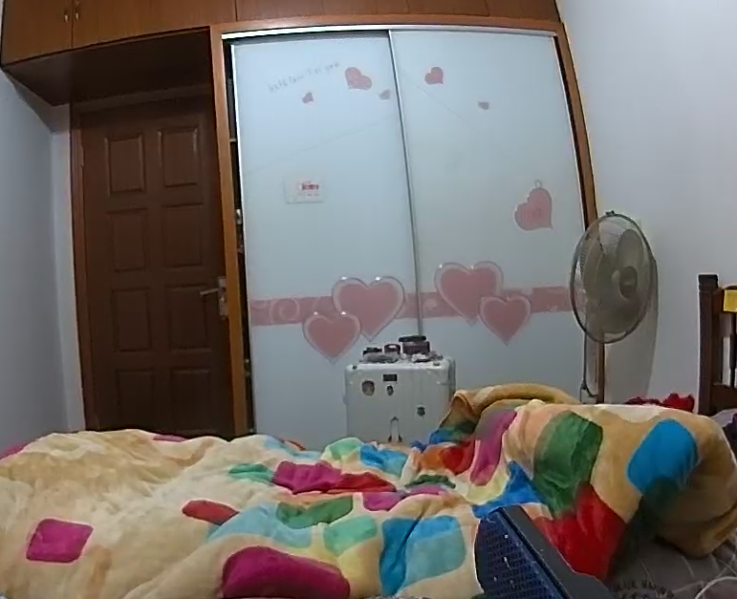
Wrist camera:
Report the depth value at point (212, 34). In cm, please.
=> Depth: 227.3cm.
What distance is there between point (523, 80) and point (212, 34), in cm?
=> roughly 133.4cm
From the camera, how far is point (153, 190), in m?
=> Depth: 2.857m.
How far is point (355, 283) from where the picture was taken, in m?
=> I'd estimate 2.345m.
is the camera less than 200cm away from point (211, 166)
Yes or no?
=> no
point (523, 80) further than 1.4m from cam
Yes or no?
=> yes
